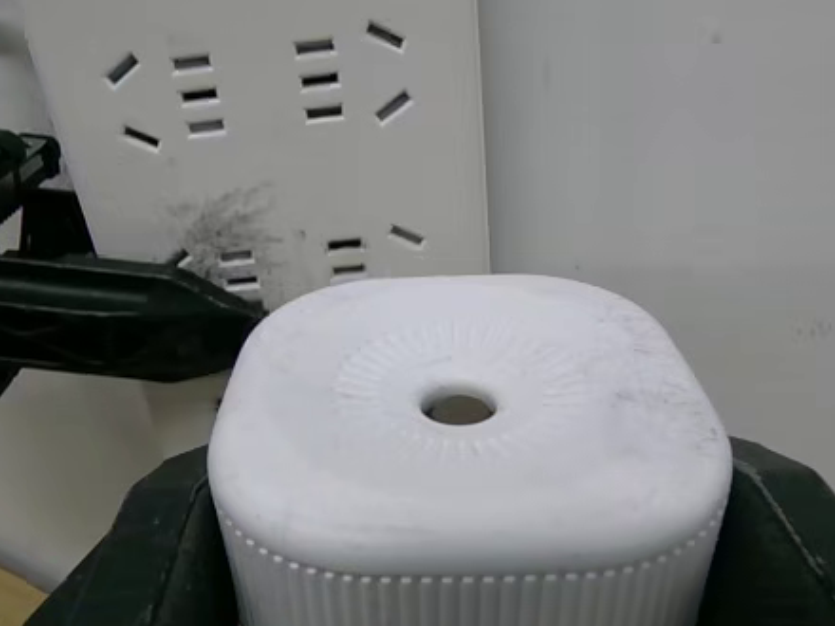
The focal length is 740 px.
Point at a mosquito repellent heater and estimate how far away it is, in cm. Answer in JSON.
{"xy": [467, 475], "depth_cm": 7.1}
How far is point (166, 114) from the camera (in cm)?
16.2
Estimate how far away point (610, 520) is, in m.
0.067
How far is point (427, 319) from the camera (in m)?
0.100
